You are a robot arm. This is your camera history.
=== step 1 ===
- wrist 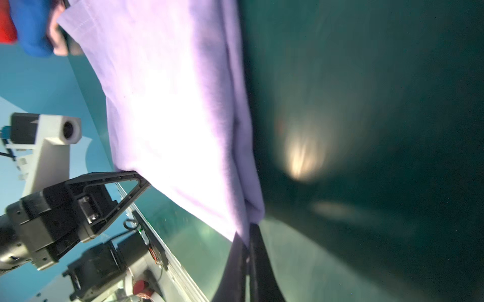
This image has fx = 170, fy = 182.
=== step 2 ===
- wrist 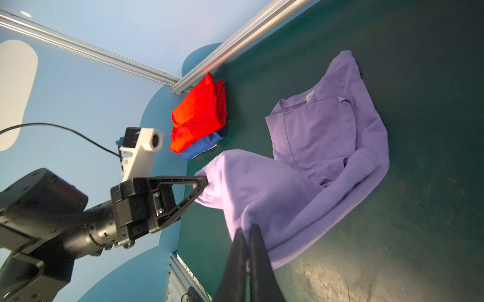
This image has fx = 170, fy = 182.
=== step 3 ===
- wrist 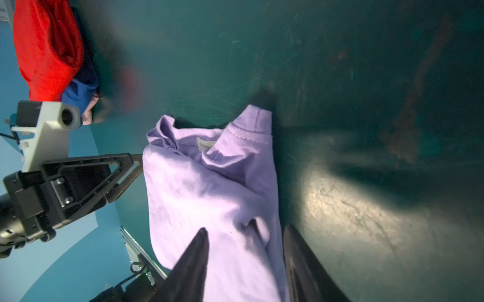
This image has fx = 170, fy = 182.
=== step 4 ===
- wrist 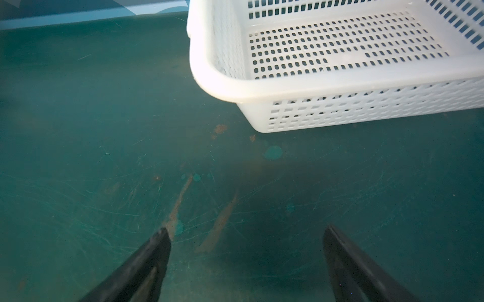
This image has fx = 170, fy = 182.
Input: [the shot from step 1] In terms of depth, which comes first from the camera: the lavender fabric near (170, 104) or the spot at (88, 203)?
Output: the lavender fabric near (170, 104)
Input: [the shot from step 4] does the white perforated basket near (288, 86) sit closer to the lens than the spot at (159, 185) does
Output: yes
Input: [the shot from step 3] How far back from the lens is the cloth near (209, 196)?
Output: approximately 5.4 inches
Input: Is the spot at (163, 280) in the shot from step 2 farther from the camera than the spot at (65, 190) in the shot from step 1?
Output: yes
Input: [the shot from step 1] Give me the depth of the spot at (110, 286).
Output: approximately 14.2 inches
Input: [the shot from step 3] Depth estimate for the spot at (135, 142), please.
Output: approximately 12.7 inches
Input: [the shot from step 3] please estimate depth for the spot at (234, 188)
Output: approximately 5.1 inches
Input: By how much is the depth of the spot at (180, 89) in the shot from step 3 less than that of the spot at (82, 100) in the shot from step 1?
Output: 12.5 inches
